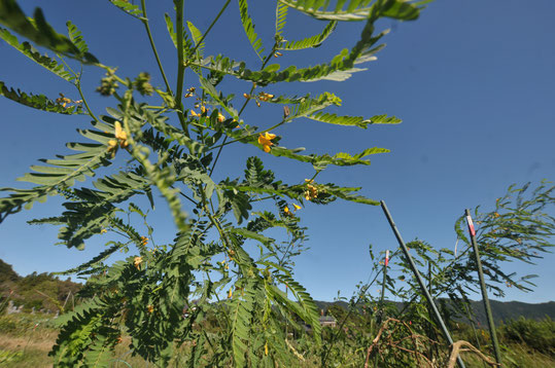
Query: Depth of the fern-like leaf at [310, 39] from the viewer? A rough figure will do.
Result: 41 cm
Query: Using depth, how far is the green leaflet at [310, 73] from the fern-like leaf at [310, 39]? A rough figure will do.
Result: 13 cm
Query: Which is at a greater distance from the camera, the surface at [4, 0] or the green leaflet at [310, 73]?
Result: the green leaflet at [310, 73]
Query: what depth is the green plant stem at [241, 112] at
A rough figure will do.
Result: 47 cm
Query: Kindly provide the distance between the green plant stem at [241, 112] and the surface at [4, 0]. A rough figure will do.
Result: 30 cm
